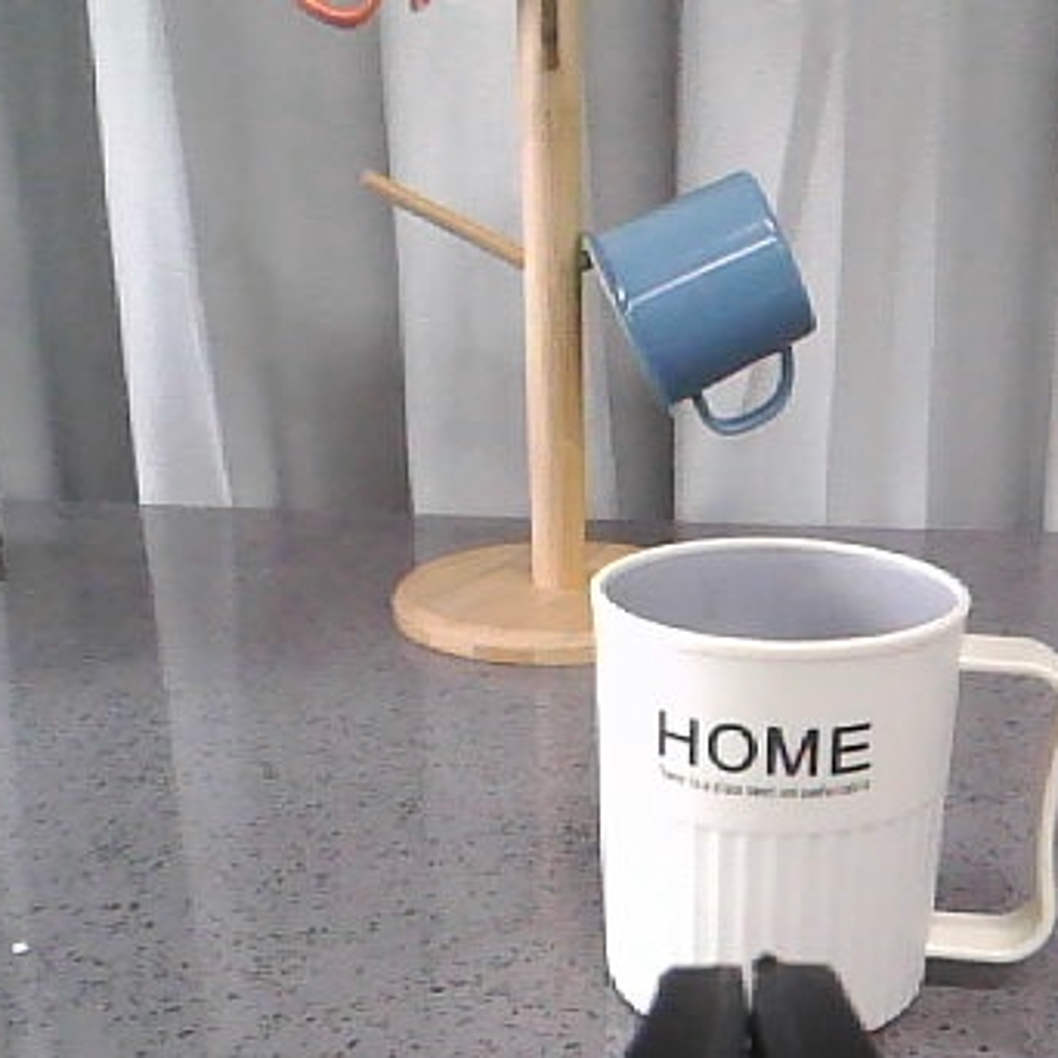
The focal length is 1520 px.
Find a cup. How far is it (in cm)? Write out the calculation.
Pixel: (700, 276)
Opposite edges: (636, 348), (800, 276)
Apparent span = √((800 - 636)² + (348 - 276)²) = 179 px
Real span ≈ 6.7 cm
Distance from the camera = focal length × real span / apparent span = 1520 × 6.7 / 179 = 56.9 cm
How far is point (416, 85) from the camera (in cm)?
68.6
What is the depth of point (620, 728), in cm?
32.2
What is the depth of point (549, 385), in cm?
58.0
